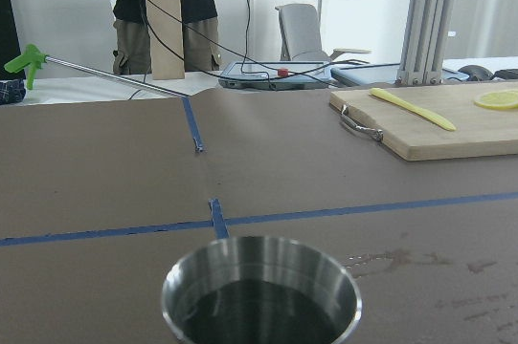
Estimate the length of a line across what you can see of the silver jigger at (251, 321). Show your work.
Physical span ~ 5.3 cm
Endpoints: (165, 321), (359, 321)
Span in pixels = 359 - 165 = 194 px
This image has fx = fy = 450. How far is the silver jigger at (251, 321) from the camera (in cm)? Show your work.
Depth = focal length * physical span / span in pixels = 450 * 5.3 / 194 = 12.3 cm
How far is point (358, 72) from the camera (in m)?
1.19
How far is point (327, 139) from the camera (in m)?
0.54
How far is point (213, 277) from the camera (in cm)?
14.4
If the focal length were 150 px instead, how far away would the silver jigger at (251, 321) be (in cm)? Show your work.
Depth = focal length * physical span / span in pixels = 150 * 5.3 / 194 = 4.1 cm
